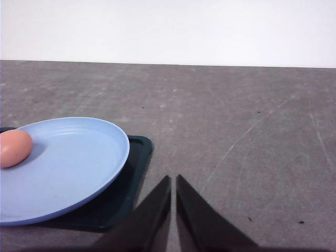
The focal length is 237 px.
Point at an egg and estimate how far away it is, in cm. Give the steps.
Location: (14, 148)
Edge pixels: (16, 128), (16, 165)
Size in pixels = 165 - 128 = 37 px
True size ~ 4.9 cm
Distance = focal length * true size / size in pixels = 237 * 4.9 / 37 = 31.4 cm
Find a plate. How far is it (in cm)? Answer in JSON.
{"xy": [79, 173], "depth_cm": 30.4}
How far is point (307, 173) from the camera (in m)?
0.312
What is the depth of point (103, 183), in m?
0.254
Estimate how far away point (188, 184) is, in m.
0.111
